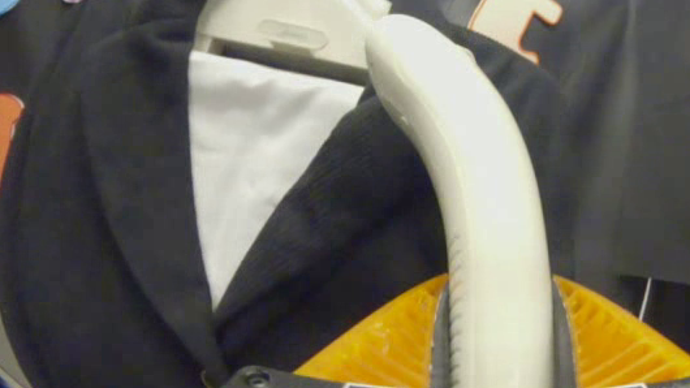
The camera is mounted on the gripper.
- larger camera distance the point at 500,360 or the point at 572,69: The point at 572,69
- the point at 210,151 range from camera: 23 cm
- closer to viewer the point at 250,319 vs the point at 608,264: The point at 250,319
- the point at 629,123 z distance from camera: 69 cm
- depth of the point at 654,274: 57 cm
- dist the point at 500,360 to the point at 654,274: 68 cm
- the point at 608,264 ↔ the point at 250,319 distance: 74 cm
- d(the point at 629,123, the point at 210,151): 80 cm
